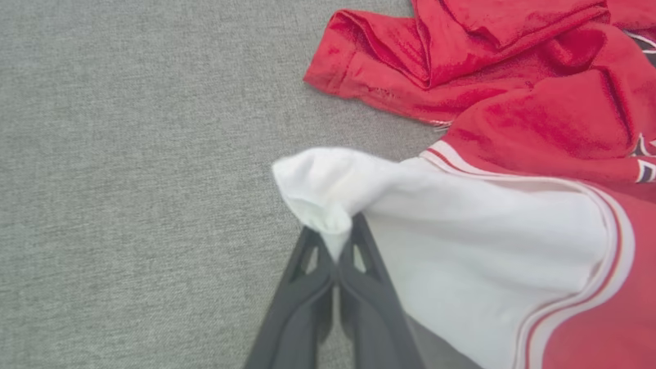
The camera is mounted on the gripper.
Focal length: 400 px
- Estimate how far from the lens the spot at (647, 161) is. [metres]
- roughly 0.172 meters
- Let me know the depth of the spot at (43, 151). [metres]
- roughly 0.198 meters
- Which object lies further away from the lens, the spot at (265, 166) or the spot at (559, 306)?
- the spot at (265, 166)
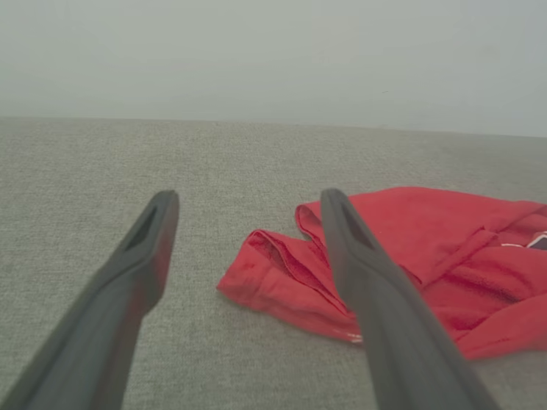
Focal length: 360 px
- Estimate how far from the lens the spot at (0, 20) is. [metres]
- roughly 0.441 meters
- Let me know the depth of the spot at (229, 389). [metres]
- roughly 0.167 meters
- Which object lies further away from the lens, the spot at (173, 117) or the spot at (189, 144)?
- the spot at (173, 117)
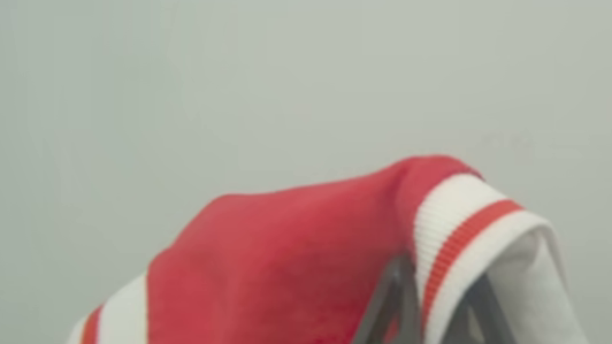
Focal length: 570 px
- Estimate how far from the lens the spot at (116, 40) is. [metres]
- roughly 0.613 meters
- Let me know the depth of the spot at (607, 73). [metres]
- roughly 0.468 meters
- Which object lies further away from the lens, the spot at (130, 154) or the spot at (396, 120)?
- the spot at (130, 154)
